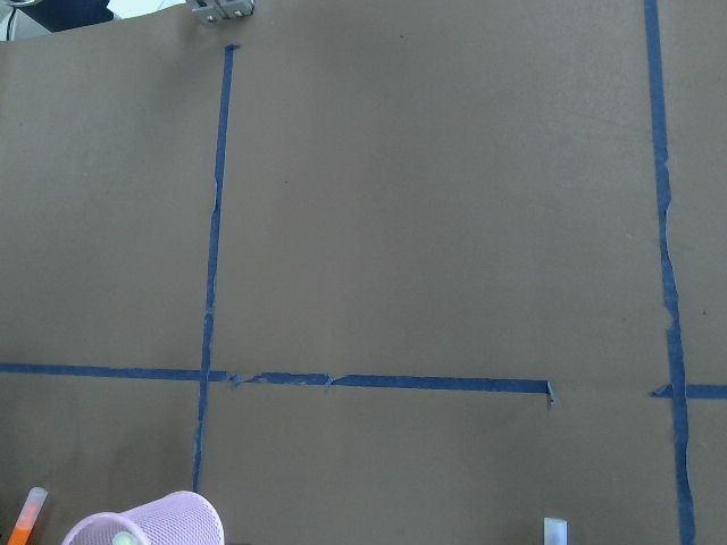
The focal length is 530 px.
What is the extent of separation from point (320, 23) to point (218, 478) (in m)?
0.450

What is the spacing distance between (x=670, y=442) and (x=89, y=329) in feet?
1.757

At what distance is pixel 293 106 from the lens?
522mm

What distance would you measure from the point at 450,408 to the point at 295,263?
189 mm

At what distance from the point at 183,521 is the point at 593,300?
0.380 meters

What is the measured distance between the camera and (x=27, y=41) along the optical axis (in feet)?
2.133

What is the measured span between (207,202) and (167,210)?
47mm

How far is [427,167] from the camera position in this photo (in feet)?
1.544

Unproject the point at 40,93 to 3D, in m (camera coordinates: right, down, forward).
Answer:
(-0.388, -0.212, 0.626)

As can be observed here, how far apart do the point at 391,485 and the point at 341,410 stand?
73mm

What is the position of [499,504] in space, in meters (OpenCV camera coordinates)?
(0.103, 0.180, 0.403)

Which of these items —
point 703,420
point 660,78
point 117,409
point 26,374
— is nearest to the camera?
point 703,420

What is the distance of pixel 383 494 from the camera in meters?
0.429

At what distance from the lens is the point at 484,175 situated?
1.493 ft

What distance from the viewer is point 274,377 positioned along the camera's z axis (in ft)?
1.558

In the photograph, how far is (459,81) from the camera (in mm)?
477

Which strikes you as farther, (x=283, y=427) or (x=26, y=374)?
(x=26, y=374)

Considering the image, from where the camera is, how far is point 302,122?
1.692 feet

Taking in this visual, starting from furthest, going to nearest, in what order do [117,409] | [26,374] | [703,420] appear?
[26,374] → [117,409] → [703,420]

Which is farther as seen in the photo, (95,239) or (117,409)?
(95,239)

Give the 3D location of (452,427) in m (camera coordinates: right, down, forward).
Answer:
(0.071, 0.126, 0.423)

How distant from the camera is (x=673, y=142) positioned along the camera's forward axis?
16.40 inches

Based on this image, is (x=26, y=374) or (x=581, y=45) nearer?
(x=581, y=45)
